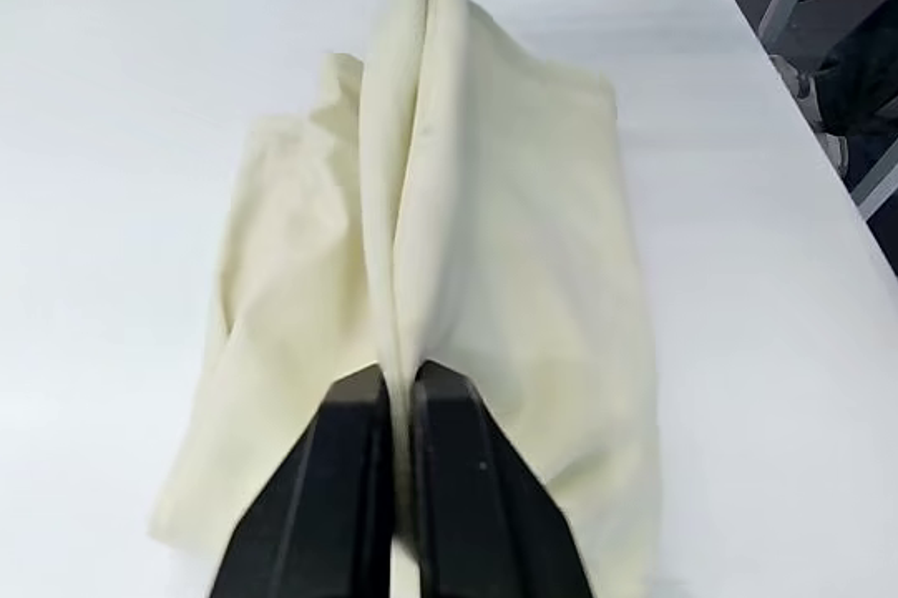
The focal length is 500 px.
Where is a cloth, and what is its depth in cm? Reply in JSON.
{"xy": [404, 269], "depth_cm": 9.4}
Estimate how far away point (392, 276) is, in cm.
9.5
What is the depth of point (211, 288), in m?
0.220
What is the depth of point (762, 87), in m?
0.287
